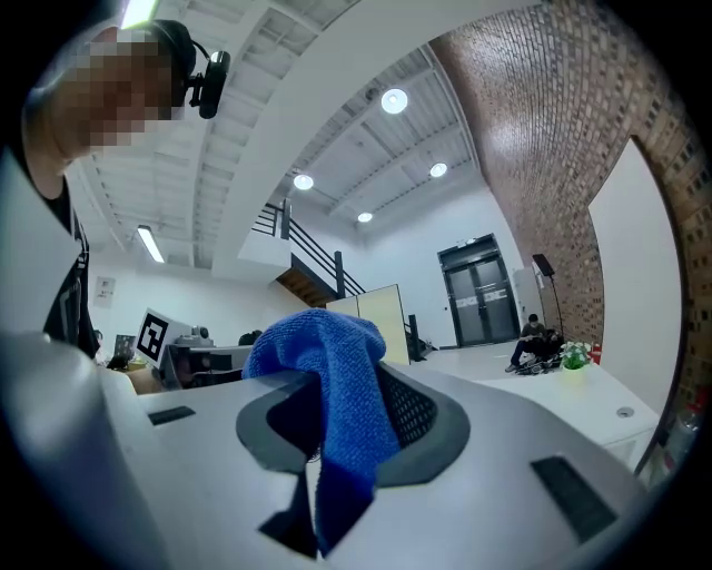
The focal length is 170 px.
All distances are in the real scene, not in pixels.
**Question:** How far from the spot at <245, 305> is the spot at <374, 165>?
**Answer:** My estimate is 5.58m.

**Question:** how far away is the spot at <290, 269> from the camera in this shot
**Answer:** Somewhere near 3.84m.

**Question:** Of the spot at <245, 305> and the spot at <374, 165>, is the latter farther from the camera? Answer yes or no.
**Answer:** yes

**Question:** Which one's nearer, the spot at <500, 215> or the spot at <330, 189>?
**Answer:** The spot at <500, 215> sits closer.

